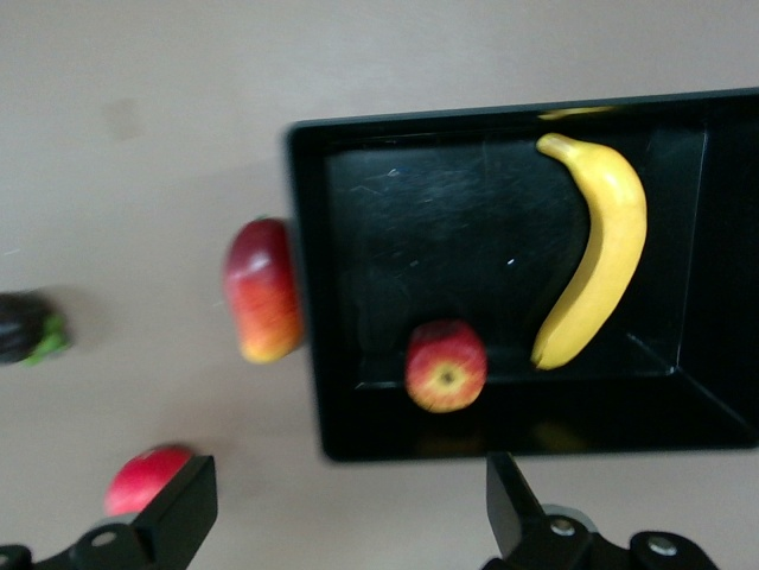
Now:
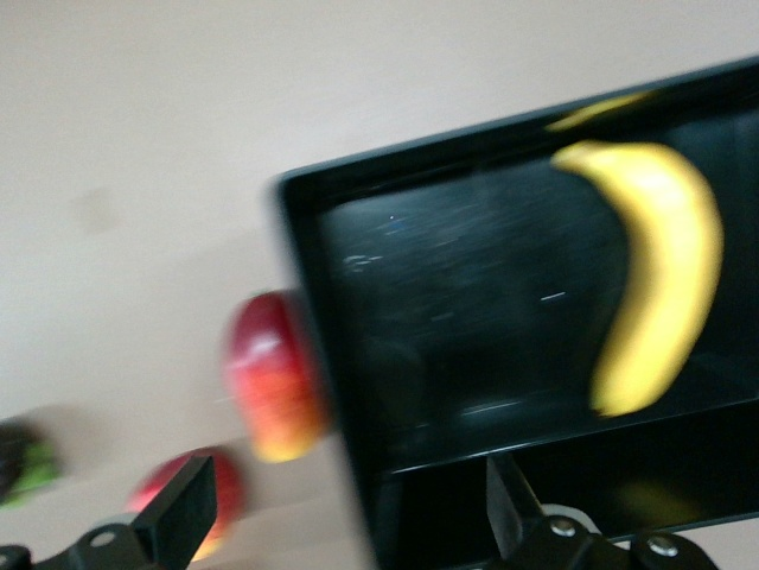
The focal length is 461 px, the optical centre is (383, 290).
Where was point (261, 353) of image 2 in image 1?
[257, 269]
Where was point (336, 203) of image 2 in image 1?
[342, 149]
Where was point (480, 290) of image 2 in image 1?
[454, 246]
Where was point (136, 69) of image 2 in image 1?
out of view
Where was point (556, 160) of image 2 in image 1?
[540, 144]
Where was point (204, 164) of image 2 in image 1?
[228, 92]
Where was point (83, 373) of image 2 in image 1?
[97, 262]
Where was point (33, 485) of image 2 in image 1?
[47, 350]
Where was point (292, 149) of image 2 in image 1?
[309, 92]
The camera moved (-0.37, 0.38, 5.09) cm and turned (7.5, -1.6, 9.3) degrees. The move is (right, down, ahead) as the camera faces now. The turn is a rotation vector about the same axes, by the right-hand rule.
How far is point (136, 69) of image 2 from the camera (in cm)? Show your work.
Match in image 1: out of view, so can't triangulate
Depth ≈ 31.7 cm
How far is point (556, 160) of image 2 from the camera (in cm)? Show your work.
Match in image 1: (540, 144)
Lens distortion: small
Corrected for the turn = (540, 144) rotated by (-7.5, 1.6, -9.3) degrees = (528, 183)
Disparity in x = 528 - 556 = -28 px
Pixels from centre = 528 - 383 = 145 px
Depth = (focal length · move right - pixels from centre · move ahead) / disparity = (461 · (-0.37) - 145 · 5.09) / (-28) = (-170.57 - 738.05) / (-28) = -908.62 / (-28) = 32.5 cm
